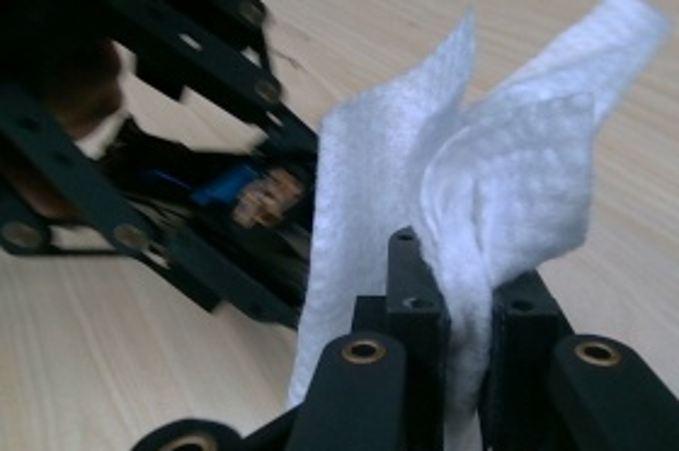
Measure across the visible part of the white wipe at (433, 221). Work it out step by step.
True size ≈ 4.6 cm
Endpoints: (318, 178), (543, 263)
Size in the image = √((543 − 318)² + (263 − 178)²) = 241 px
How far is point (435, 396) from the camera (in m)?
0.077
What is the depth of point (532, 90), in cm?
9.2
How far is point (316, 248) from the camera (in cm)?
10.2
